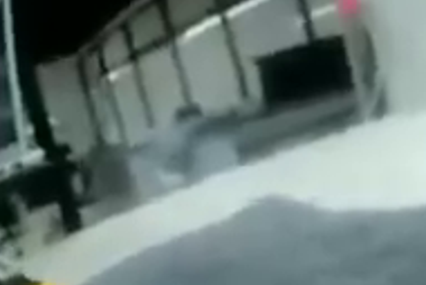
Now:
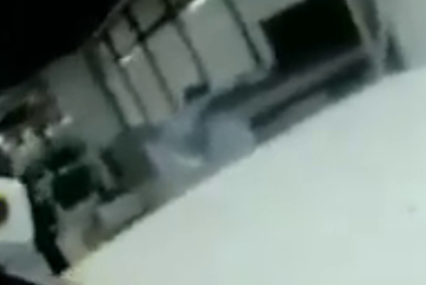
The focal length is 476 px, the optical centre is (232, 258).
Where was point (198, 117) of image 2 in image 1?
[188, 137]
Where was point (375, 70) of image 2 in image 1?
[362, 116]
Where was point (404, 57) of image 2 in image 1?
[394, 105]
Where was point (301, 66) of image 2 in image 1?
[290, 105]
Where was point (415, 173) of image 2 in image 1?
out of view
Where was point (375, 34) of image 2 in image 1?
[369, 82]
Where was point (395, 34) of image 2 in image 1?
[388, 85]
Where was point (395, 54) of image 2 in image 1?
[385, 103]
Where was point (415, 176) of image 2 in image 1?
out of view
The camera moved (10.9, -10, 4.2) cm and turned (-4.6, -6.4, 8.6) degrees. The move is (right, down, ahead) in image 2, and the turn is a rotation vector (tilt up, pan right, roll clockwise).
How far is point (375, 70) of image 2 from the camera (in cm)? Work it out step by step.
In image 1: (362, 116)
Lens distortion: too large to triangulate
Estimated depth ≈ 245.9 cm
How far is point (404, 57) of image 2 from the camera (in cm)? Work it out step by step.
In image 1: (394, 105)
Lens distortion: too large to triangulate
Estimated depth ≈ 237.4 cm
